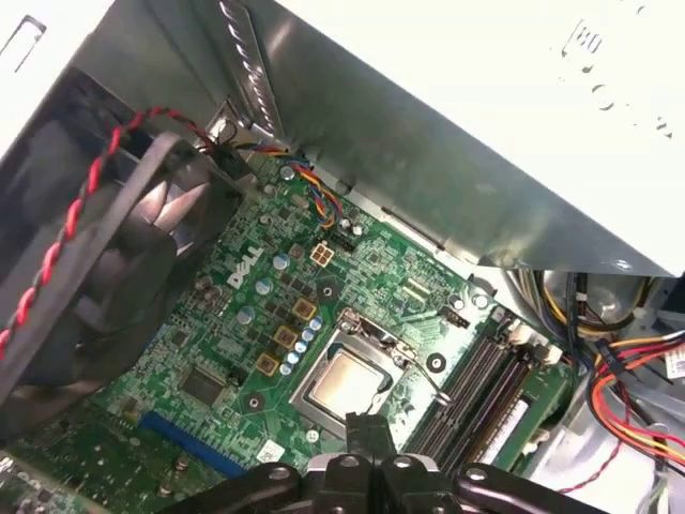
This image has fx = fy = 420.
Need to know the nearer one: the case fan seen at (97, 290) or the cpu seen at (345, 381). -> the case fan
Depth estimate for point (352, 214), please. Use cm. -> 24.1 cm
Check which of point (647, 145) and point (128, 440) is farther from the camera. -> point (128, 440)
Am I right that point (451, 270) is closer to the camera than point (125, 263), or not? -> no
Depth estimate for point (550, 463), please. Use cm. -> 26.5 cm
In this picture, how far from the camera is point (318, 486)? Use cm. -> 10.4 cm
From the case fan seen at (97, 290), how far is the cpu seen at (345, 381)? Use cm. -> 14.8 cm
